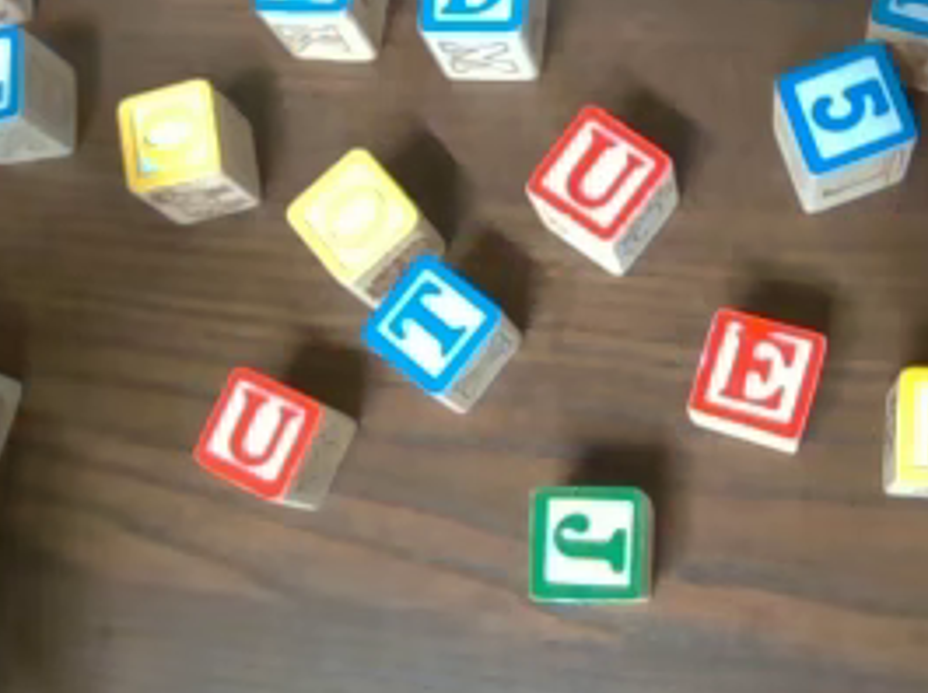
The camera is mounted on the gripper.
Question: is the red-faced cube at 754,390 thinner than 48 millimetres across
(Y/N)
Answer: Y

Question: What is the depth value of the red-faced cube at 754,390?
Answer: Approximately 297 millimetres

